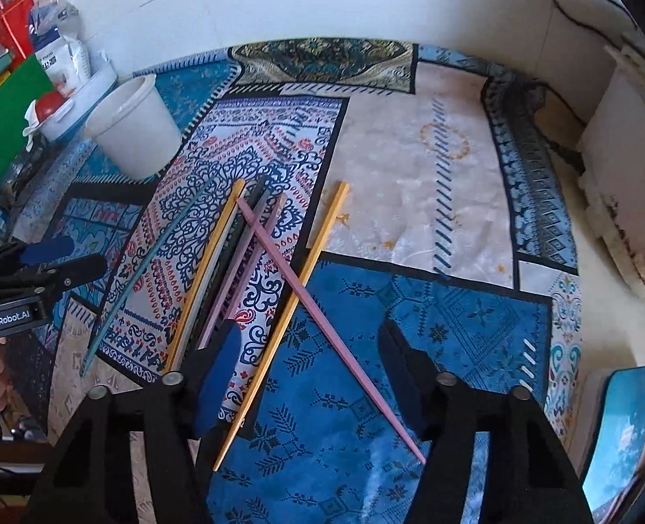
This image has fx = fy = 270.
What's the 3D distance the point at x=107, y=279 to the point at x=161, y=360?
Estimated: 0.108 metres.
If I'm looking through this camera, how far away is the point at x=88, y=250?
0.220 metres.
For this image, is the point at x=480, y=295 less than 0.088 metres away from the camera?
no
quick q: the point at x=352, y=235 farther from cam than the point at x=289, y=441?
yes
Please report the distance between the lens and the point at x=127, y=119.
0.177 metres or so.
